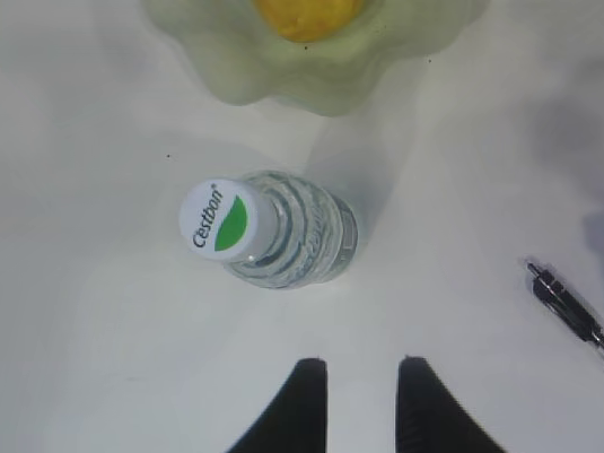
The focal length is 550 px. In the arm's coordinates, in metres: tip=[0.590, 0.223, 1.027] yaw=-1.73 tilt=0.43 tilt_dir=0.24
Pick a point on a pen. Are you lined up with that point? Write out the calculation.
Pen: at (549, 288)
Where the gripper would land: (421, 312)
Error right in the picture ≈ 0.078 m
Error up in the picture ≈ 0.018 m
Picture right, in the arm's axes = (cos(yaw), sin(yaw)) = (cos(-1.73), sin(-1.73)) = (-0.159, -0.987)
Picture up, in the arm's axes = (-sin(yaw), cos(yaw)) = (0.987, -0.159)
Move = error right · picture right + error up · picture up = 0.078 · (-0.159, -0.987) + 0.018 · (0.987, -0.159) = (0.005, -0.080) m
Target = tip + move = (0.590, 0.223) + (0.005, -0.080) = (0.595, 0.143) m
Distance to move = √(0.005² + (-0.080)²) = 0.080 m
Lined up (within 0.02 m)? 0.080 ≥ 0.02, so no
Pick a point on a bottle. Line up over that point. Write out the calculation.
Bottle: at (278, 231)
Where the gripper would land: (421, 312)
Error right in the picture ≈ -0.050 m
Error up in the picture ≈ 0.044 m
Picture right, in the arm's axes = (cos(yaw), sin(yaw)) = (cos(-1.73), sin(-1.73)) = (-0.159, -0.987)
Picture up, in the arm's axes = (-sin(yaw), cos(yaw)) = (0.987, -0.159)
Move = error right · picture right + error up · picture up = -0.050 · (-0.159, -0.987) + 0.044 · (0.987, -0.159) = (0.051, 0.042) m
Target = tip + move = (0.590, 0.223) + (0.051, 0.042) = (0.641, 0.265) m
Distance to move = √(0.051² + 0.042²) = 0.066 m
Lined up to begin with (within 0.02 m)? 0.066 ≥ 0.02, so no
